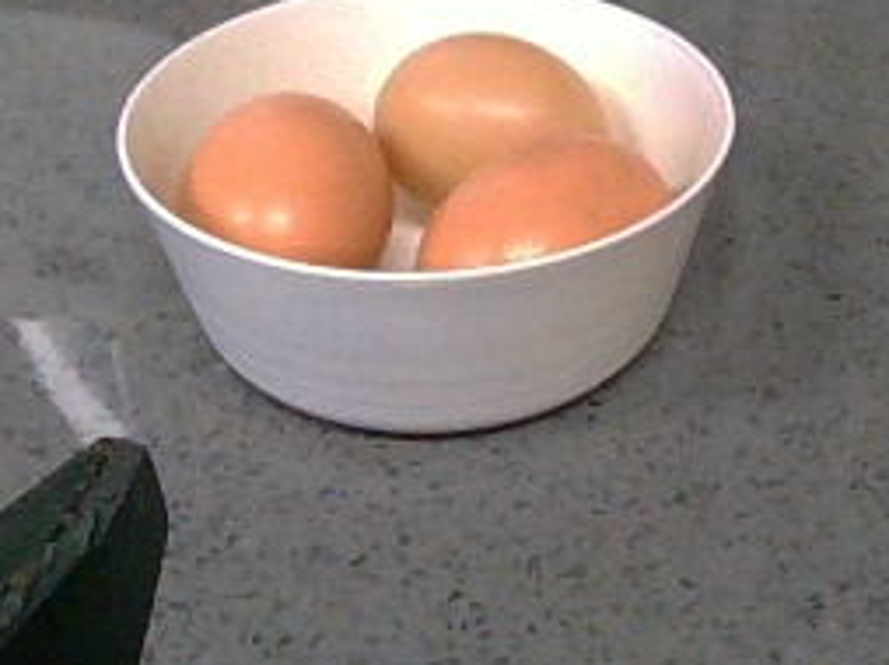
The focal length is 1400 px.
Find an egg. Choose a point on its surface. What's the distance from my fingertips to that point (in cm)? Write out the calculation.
Where the fingertips would meet: at (700, 483), depth ≈ 10.0 cm
Egg: at (288, 180), depth ≈ 26.1 cm
Ahead = object depth - fingertip depth = 26.1 - 10.0 = 16.1 cm
Right of the fingertips ≈ -6.4 cm
Down from the fingertips ≈ -2.1 cm
Distance = sqrt(ahead^2 + right^2 + down^2) = sqrt(16.1^2 + (-6.4)^2 + (-2.1)^2) = 17.5 cm
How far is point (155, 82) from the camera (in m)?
0.279
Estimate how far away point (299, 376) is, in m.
0.247
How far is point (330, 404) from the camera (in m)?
0.250
